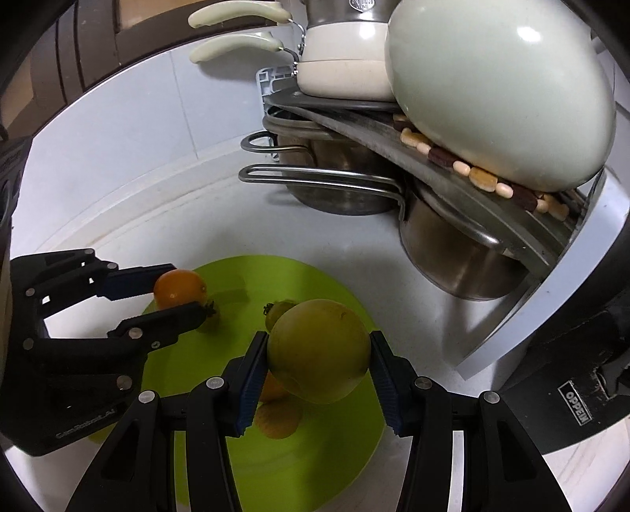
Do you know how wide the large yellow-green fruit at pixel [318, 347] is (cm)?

4.5

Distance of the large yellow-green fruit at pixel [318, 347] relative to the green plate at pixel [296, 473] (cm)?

10.0

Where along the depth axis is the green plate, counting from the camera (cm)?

11.3

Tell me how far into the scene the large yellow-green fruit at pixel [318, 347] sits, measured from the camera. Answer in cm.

9.2

